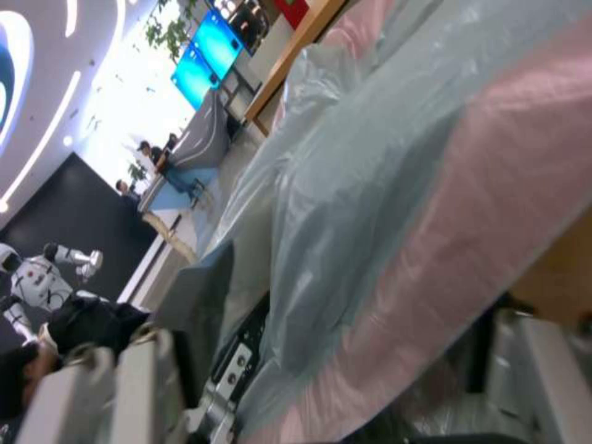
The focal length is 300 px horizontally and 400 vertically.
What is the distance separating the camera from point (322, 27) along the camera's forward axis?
370 mm

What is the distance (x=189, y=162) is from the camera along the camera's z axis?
15.619 ft

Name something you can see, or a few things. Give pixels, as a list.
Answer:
- pink band [469, 204]

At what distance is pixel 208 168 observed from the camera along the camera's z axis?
4.892m
